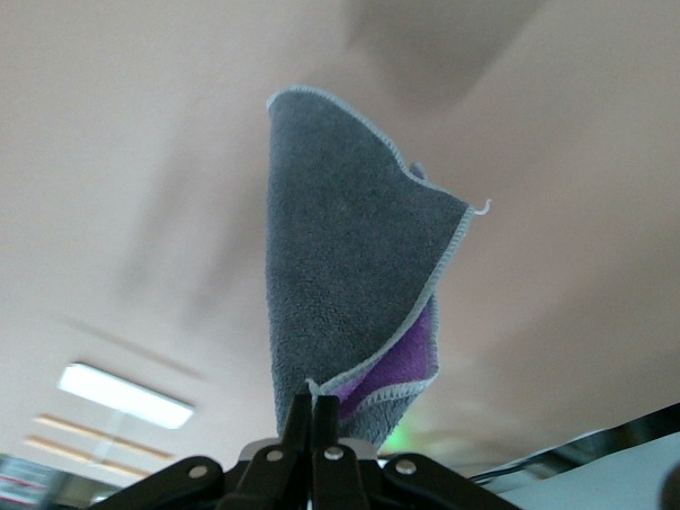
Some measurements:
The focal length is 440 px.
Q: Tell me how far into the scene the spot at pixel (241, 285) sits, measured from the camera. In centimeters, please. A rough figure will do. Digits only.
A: 61
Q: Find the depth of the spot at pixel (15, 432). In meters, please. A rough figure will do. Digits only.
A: 1.01
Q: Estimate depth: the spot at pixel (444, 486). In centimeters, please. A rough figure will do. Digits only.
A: 10
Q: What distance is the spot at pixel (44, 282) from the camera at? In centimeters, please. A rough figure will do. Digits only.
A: 64
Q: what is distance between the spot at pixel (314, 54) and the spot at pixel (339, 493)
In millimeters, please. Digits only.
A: 392
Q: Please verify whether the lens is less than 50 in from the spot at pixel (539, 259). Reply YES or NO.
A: YES
